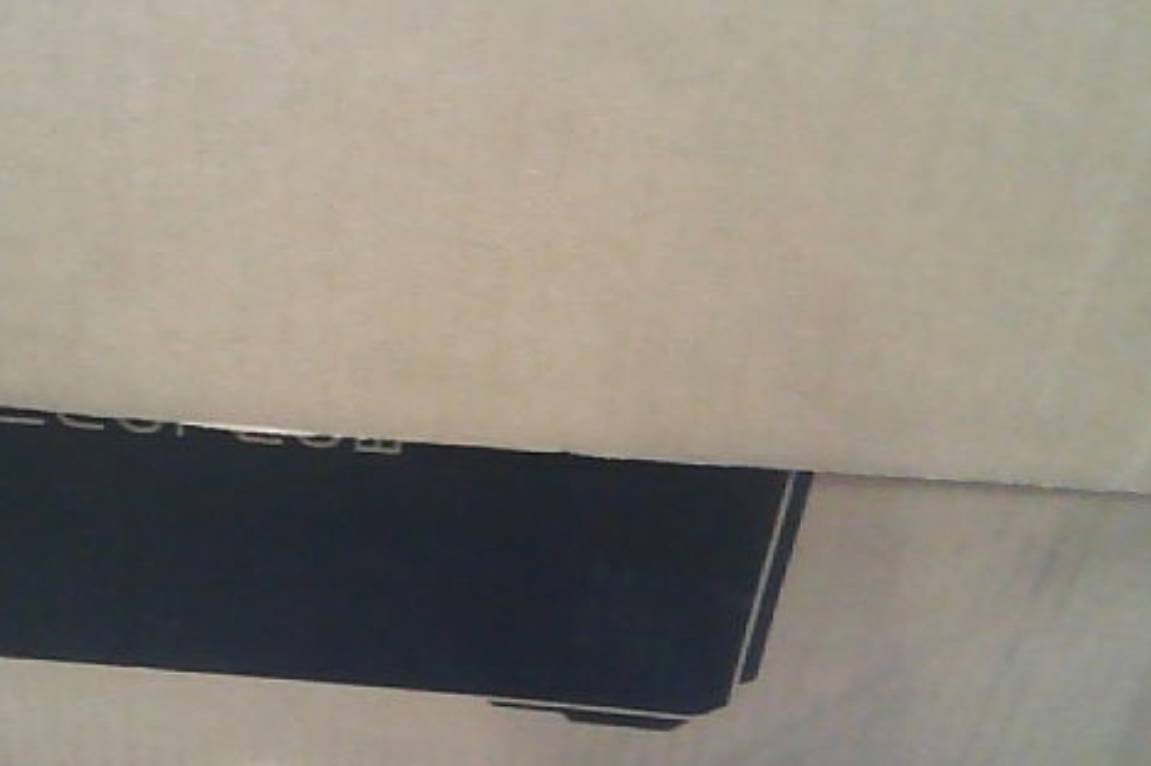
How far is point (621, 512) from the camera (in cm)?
25.7
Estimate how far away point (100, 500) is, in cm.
26.1
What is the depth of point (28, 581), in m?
0.273
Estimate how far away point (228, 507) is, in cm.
26.1
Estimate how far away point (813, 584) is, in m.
0.263
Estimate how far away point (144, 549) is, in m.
0.267
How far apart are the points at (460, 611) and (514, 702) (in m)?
0.029
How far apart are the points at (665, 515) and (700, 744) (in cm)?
6.8
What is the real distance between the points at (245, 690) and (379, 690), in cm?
3.2
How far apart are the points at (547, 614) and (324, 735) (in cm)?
6.5
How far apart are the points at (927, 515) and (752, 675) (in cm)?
5.4
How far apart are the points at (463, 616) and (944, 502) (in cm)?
10.5
